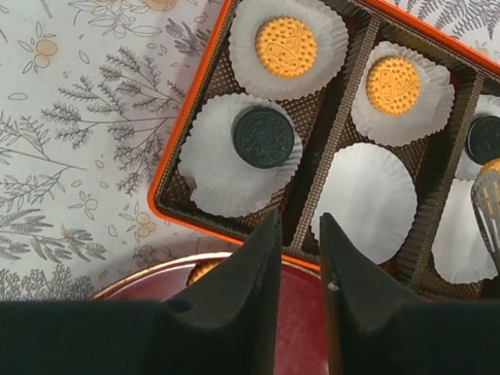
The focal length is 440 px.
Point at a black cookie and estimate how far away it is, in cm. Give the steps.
Location: (262, 126)
Edges: (232, 137), (294, 137)
Size in the image = 294 - 232 = 62 px
Real size ~ 4.6 cm
Depth = focal length * real size / size in the image = 440 * 4.6 / 62 = 32.6 cm
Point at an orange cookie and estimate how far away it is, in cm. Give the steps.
Location: (286, 46)
Edges: (286, 18), (286, 77)
Size in the image = 77 - 18 = 59 px
Real size ~ 4.6 cm
Depth = focal length * real size / size in the image = 440 * 4.6 / 59 = 34.3 cm
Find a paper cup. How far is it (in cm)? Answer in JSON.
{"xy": [234, 188], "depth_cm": 33.2}
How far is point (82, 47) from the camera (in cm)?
31.3
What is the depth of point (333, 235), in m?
0.121
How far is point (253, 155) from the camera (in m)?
0.334
